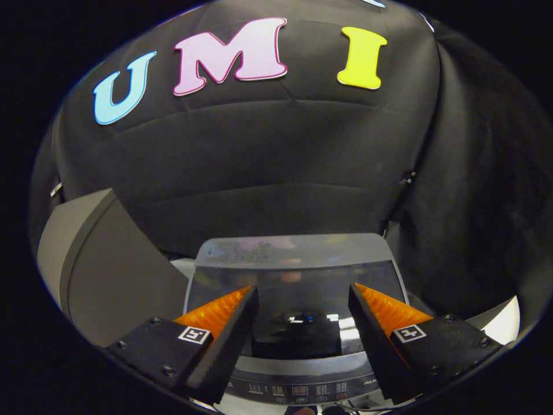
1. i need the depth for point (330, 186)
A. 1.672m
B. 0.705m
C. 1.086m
B.
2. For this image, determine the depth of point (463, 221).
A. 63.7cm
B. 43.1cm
B.
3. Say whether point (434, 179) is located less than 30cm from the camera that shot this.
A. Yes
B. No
B.
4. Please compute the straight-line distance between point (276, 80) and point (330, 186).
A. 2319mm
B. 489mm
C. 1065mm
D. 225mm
B.
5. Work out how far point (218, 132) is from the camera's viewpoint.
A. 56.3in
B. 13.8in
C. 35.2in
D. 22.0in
D.
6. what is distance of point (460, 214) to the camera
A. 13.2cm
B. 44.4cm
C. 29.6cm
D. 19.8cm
B.
